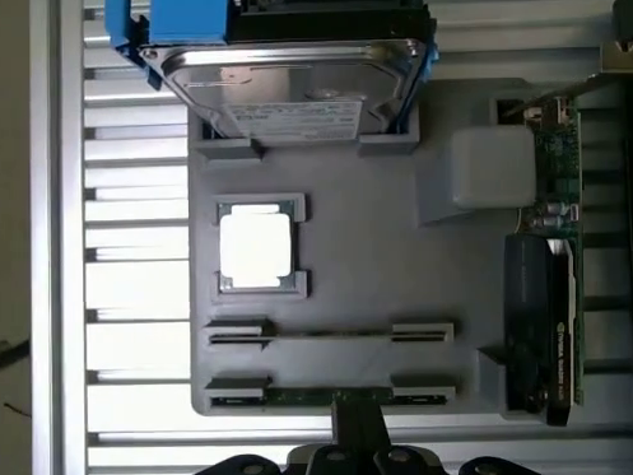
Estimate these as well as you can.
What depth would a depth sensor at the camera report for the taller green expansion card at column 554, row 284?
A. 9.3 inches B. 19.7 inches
A. 9.3 inches
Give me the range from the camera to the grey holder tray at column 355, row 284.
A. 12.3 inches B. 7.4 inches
A. 12.3 inches
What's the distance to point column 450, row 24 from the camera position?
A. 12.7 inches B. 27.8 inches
A. 12.7 inches
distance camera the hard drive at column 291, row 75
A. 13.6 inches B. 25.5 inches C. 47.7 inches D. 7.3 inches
D. 7.3 inches
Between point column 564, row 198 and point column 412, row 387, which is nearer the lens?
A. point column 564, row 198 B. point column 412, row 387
A. point column 564, row 198
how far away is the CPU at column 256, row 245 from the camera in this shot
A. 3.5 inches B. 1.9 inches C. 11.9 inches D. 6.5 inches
C. 11.9 inches
